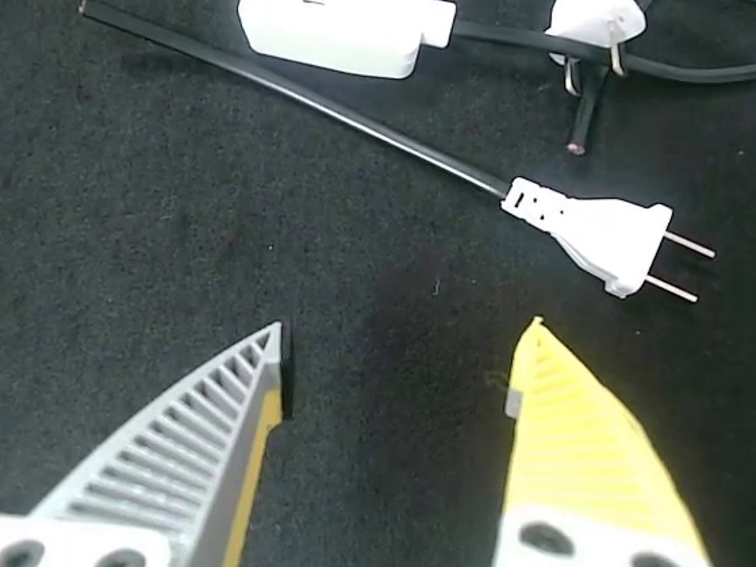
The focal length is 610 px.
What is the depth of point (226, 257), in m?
0.17
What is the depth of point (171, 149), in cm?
17.9
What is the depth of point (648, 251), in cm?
15.2
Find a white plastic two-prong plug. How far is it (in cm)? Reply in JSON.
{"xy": [611, 237], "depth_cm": 15.4}
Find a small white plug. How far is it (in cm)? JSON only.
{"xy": [332, 3], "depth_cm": 16.3}
